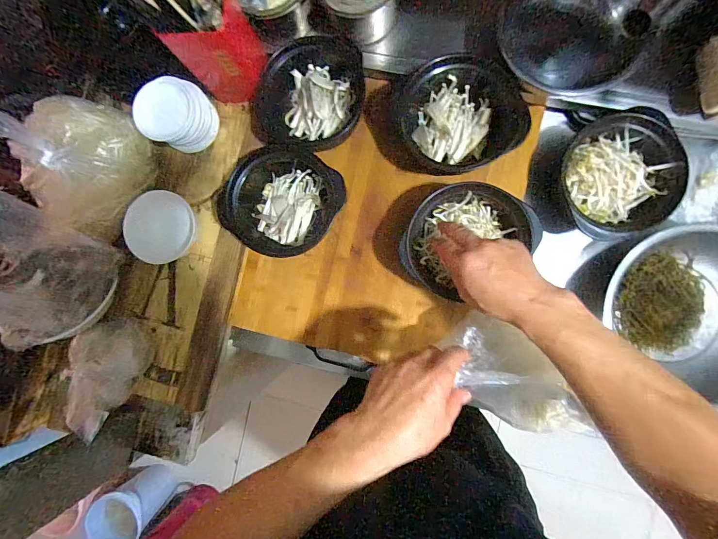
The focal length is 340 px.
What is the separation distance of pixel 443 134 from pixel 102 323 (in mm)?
614

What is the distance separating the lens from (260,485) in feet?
1.08

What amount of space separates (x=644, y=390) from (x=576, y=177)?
1.097 feet

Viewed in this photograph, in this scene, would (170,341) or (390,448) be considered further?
(170,341)

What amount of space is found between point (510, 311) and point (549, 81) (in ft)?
1.35

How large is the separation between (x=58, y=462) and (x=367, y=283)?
498 millimetres

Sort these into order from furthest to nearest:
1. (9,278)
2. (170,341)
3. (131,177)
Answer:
(170,341)
(131,177)
(9,278)

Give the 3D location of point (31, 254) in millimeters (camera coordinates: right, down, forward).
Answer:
(-452, -21, 474)

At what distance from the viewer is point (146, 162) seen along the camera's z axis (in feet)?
1.85

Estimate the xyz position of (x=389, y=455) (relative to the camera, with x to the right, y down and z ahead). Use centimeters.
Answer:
(2.8, 17.2, 31.7)

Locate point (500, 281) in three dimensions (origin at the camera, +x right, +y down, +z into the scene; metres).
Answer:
(0.154, 0.013, 0.374)

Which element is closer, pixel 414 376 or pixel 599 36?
pixel 414 376

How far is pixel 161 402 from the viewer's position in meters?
0.60

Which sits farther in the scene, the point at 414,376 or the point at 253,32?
the point at 253,32

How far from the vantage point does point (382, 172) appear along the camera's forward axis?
58.1 centimetres

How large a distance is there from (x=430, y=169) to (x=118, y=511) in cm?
182.1

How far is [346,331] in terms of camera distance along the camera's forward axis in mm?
590

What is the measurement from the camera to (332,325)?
591mm

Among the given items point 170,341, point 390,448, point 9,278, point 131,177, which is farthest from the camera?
point 170,341

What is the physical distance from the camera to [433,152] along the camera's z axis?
0.55 meters

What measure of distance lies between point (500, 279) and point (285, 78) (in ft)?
1.52

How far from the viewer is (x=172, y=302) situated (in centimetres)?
59.7

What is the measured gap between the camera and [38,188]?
521 mm
